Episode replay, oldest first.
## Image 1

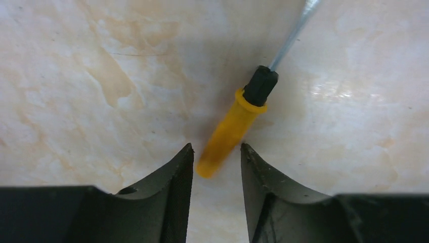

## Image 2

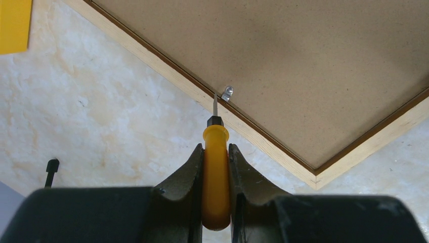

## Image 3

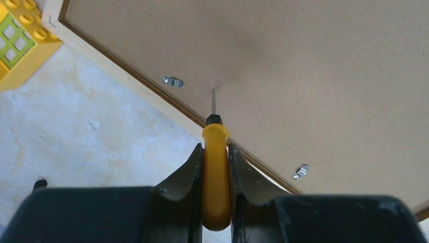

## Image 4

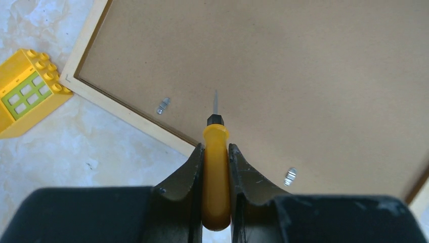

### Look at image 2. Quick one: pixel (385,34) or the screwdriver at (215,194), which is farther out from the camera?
Pixel (385,34) lies farther out.

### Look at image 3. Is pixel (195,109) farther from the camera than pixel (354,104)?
yes

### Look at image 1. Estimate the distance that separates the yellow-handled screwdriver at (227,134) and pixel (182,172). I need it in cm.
4.7 centimeters

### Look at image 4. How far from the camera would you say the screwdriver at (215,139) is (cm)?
13.8 centimeters.

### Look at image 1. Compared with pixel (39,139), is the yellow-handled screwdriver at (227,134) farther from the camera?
no

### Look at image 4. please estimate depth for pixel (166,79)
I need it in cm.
Approximately 26.3 centimeters.

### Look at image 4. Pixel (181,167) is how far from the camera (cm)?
Somewhere near 10.5 centimeters.

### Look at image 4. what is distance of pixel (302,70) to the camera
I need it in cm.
24.5 centimeters or so.

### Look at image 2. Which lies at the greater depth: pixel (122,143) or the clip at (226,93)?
My answer is pixel (122,143).

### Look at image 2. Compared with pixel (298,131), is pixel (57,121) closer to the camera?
no

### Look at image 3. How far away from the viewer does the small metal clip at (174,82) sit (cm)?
I'd say 22.5 centimeters.

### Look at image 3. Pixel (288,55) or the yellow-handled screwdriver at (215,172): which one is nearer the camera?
The yellow-handled screwdriver at (215,172), I think.

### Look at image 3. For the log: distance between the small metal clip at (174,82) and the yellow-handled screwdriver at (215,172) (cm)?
Straight line: 13.6 centimeters.

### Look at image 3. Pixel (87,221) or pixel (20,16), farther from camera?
Pixel (20,16).

